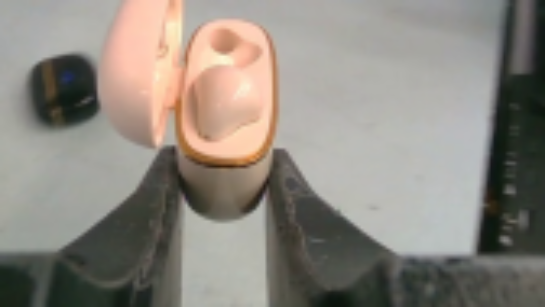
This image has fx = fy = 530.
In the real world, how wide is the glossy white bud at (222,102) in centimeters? 1.5 centimeters
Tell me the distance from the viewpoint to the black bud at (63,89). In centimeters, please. 33.0 centimeters
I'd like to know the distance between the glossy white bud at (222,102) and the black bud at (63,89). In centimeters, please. 24.3 centimeters
